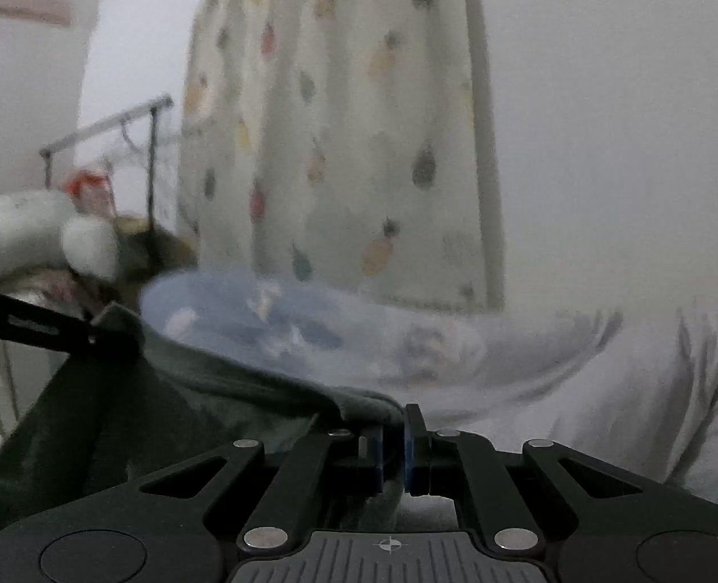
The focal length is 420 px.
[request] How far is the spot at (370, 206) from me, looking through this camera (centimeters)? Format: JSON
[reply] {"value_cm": 119.7}
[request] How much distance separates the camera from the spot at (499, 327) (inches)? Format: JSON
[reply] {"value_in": 30.2}
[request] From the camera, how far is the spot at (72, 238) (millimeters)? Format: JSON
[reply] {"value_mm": 1111}
